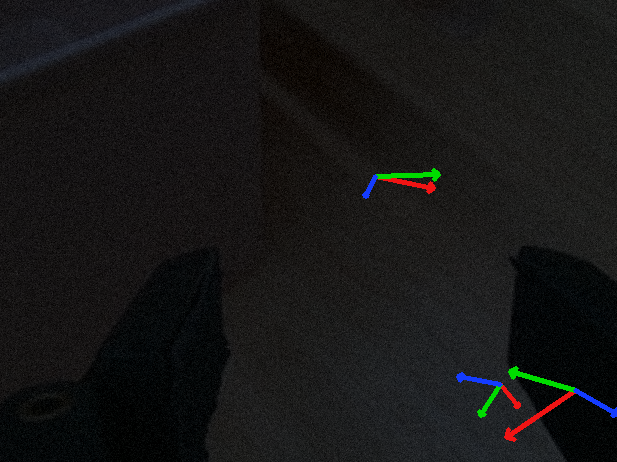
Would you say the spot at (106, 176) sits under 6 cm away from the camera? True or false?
False
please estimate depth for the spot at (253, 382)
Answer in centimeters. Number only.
21.0
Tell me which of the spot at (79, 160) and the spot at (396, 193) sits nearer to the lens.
spot at (79, 160)
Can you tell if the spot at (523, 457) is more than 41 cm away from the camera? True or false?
False
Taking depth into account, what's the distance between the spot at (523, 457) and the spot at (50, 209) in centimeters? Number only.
16.8
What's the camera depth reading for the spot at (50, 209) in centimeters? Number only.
14.4
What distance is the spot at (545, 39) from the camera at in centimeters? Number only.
33.3
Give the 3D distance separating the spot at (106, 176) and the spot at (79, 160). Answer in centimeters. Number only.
1.1
